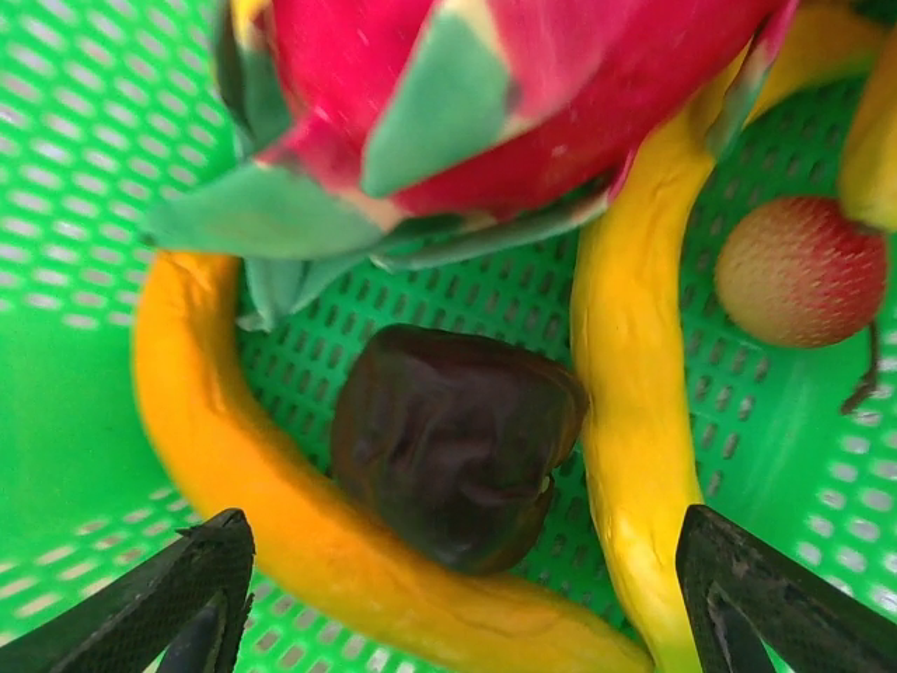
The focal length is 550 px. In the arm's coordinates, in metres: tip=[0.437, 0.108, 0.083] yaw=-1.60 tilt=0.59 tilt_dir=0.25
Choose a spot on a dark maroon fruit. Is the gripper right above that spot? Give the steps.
Dark maroon fruit: pixel (457, 463)
Going straight down, the gripper lands at: (479, 519)
Offset right in the image: about -0.003 m
Offset up in the image: about 0.011 m
Image right, in the arm's axes = (cos(yaw), sin(yaw)) = (cos(-1.60), sin(-1.60)) = (-0.029, -1.000)
Image up, in the arm's axes = (-sin(yaw), cos(yaw)) = (1.000, -0.029)
Move = offset right * image right + offset up * image up = -0.003 * (-0.029, -1.000) + 0.011 * (1.000, -0.029) = (0.011, 0.003) m
Target = tip + move = (0.437, 0.108) + (0.011, 0.003) = (0.448, 0.111) m
Distance to move = sqrt(0.011^2 + 0.003^2) = 0.011 m
Lined up (within 0.02 m)? 0.011 < 0.02, so yes
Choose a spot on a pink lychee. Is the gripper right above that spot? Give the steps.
Pink lychee: pixel (799, 271)
Going straight down, the gripper lands at: (479, 519)
Offset right in the image: about 0.072 m
Offset up in the image: about 0.052 m
Image right, in the arm's axes = (cos(yaw), sin(yaw)) = (cos(-1.60), sin(-1.60)) = (-0.029, -1.000)
Image up, in the arm's axes = (-sin(yaw), cos(yaw)) = (1.000, -0.029)
Move = offset right * image right + offset up * image up = 0.072 * (-0.029, -1.000) + 0.052 * (1.000, -0.029) = (0.050, -0.074) m
Target = tip + move = (0.437, 0.108) + (0.050, -0.074) = (0.487, 0.034) m
Distance to move = sqrt(0.050^2 + (-0.074)^2) = 0.089 m
Lined up (within 0.02 m)? 0.089 >= 0.02, so no
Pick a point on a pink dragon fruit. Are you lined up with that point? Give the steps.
Pink dragon fruit: pixel (489, 98)
Going straight down, the gripper lands at: (479, 519)
Offset right in the image: about 0.008 m
Offset up in the image: about 0.068 m
Image right, in the arm's axes = (cos(yaw), sin(yaw)) = (cos(-1.60), sin(-1.60)) = (-0.029, -1.000)
Image up, in the arm's axes = (-sin(yaw), cos(yaw)) = (1.000, -0.029)
Move = offset right * image right + offset up * image up = 0.008 * (-0.029, -1.000) + 0.068 * (1.000, -0.029) = (0.068, -0.010) m
Target = tip + move = (0.437, 0.108) + (0.068, -0.010) = (0.505, 0.098) m
Distance to move = sqrt(0.068^2 + (-0.010)^2) = 0.069 m
Lined up (within 0.02 m)? 0.069 >= 0.02, so no
